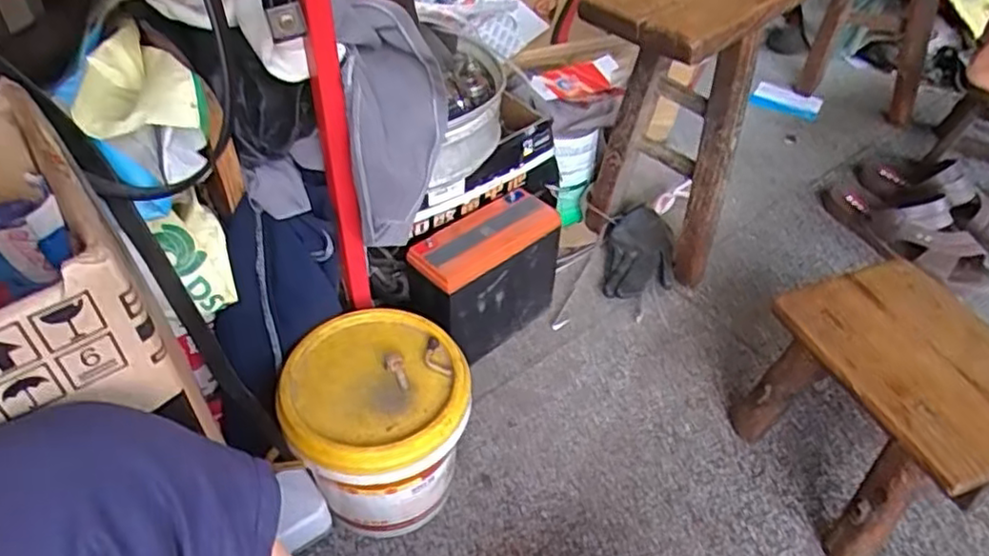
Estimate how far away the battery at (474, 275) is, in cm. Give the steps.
Edge pixels: (411, 308), (555, 209)
Real size ≈ 21.4 cm
Size in the image = √((555 − 411)² + (308 − 209)²) = 175 px
Focal length ≈ 680 px
Depth = focal length × real size / size in the image = 680 × 21.4 / 175 = 83.2 cm
